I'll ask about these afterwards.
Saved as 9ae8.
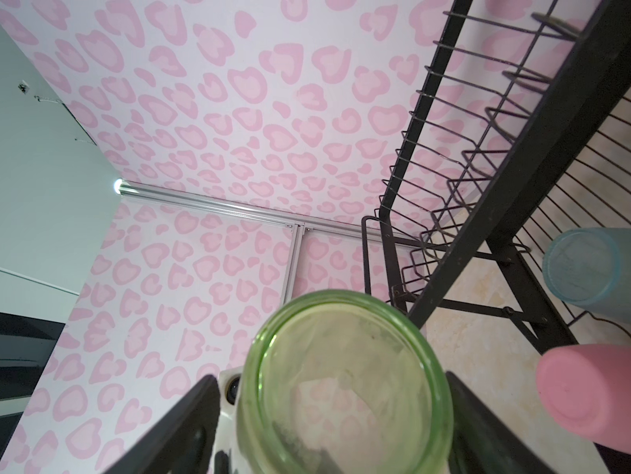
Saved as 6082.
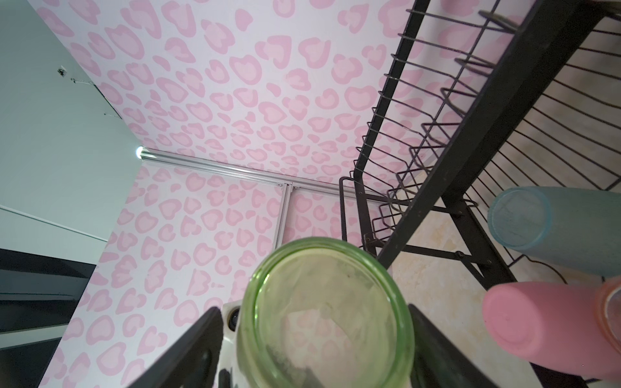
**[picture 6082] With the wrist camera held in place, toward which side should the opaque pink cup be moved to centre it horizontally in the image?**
Left.

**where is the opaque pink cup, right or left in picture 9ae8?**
Right.

